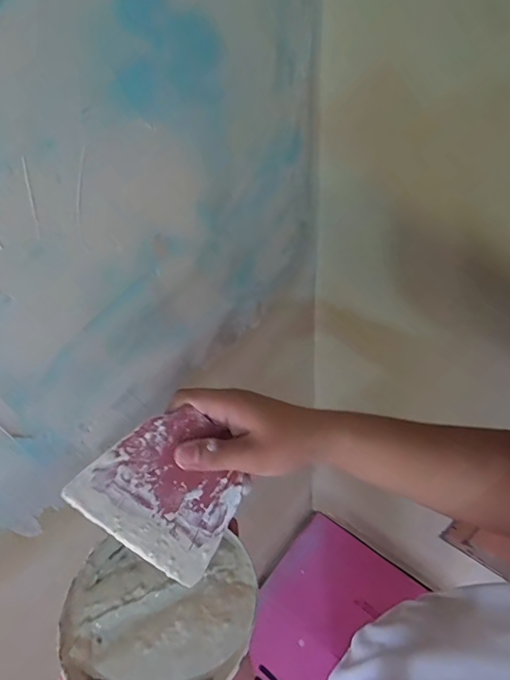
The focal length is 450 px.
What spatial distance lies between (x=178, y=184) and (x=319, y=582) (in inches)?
50.83

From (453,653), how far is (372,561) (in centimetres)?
116.2

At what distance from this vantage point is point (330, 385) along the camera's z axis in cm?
82.4

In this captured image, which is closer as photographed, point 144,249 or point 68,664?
point 68,664

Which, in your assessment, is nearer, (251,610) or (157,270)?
(251,610)

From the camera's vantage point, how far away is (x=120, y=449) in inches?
13.21

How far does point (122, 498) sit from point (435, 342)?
0.517 m

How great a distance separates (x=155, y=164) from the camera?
377mm

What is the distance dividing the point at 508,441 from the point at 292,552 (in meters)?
1.129

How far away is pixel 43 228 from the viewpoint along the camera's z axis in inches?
12.86

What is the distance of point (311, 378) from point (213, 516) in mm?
492

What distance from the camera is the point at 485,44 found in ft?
1.376

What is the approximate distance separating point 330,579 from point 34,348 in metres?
1.268

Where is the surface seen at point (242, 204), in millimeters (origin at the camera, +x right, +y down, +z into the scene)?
(-13, -147, 491)

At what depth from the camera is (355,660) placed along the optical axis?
466 mm

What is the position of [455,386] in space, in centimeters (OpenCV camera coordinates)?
(31.1, 7.3, 70.2)

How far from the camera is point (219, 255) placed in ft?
1.662

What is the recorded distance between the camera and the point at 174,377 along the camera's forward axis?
540 millimetres

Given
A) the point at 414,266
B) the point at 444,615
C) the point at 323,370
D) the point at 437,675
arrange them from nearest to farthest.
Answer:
the point at 437,675, the point at 444,615, the point at 414,266, the point at 323,370

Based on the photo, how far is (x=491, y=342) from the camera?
0.622 m

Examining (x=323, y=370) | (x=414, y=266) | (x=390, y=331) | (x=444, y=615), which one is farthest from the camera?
(x=323, y=370)

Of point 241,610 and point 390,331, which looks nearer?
point 241,610

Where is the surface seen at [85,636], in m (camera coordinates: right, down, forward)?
(-0.130, 0.227, 0.346)
